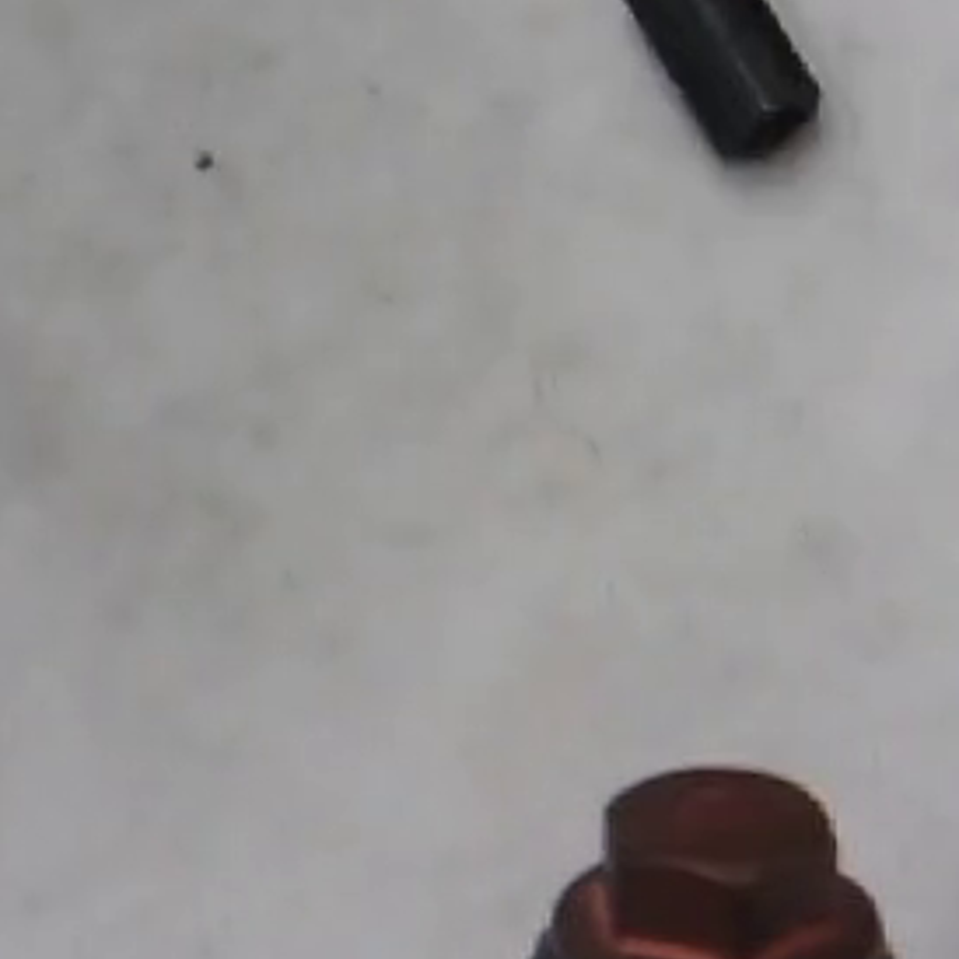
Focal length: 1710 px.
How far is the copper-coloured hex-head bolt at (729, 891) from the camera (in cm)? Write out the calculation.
Actual span: about 1.7 cm
Edges: (558, 913), (846, 877)
Apparent span = sqrt((846 - 558)^2 + (913 - 877)^2) = 290 px
Depth = focal length * actual span / apparent span = 1710 * 1.7 / 290 = 10.0 cm
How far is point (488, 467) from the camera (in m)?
0.25
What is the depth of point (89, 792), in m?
0.25
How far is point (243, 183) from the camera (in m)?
0.25
